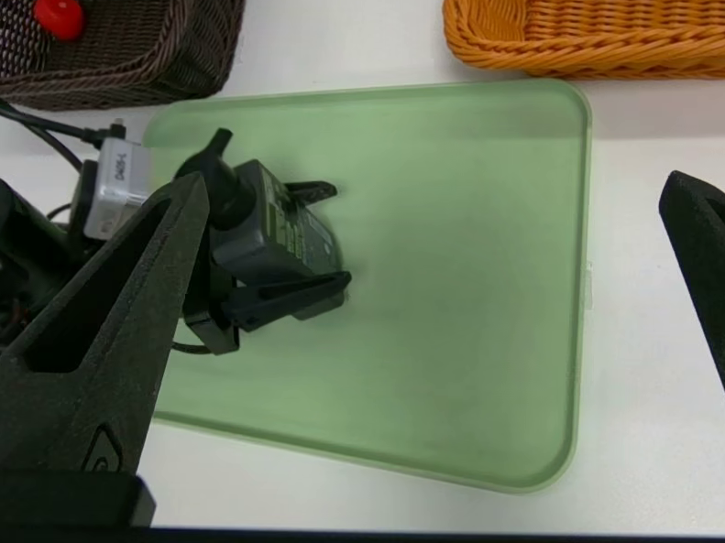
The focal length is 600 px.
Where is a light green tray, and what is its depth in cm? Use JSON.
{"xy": [414, 384], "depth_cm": 38.6}
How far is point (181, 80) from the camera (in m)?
0.49
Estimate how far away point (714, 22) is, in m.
0.39
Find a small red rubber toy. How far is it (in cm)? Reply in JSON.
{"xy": [60, 17], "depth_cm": 59.7}
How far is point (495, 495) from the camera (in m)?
0.35
